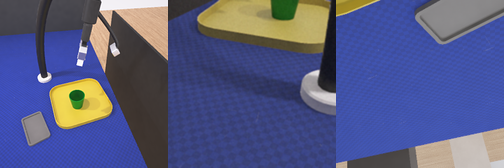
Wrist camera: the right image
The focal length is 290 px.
Depth estimate for the spot at (444, 93), please.
=> 28.3 in
What depth would a depth sensor at the camera report for the spot at (350, 105)?
=> 27.7 in
Camera distance of the spot at (372, 71)?
=> 23.6 in
Give the 3D distance separating the spot at (372, 71) and the spot at (457, 61).
=> 7.1 in
i need the depth for the spot at (412, 57)
=> 22.7 in
So how far is the spot at (362, 61) from the spot at (444, 93)?
=> 9.4 in
How far away does the spot at (457, 61) sit from the point where this was shot?
=> 24.0 in
Depth reading at the spot at (362, 61)?
=> 22.3 in
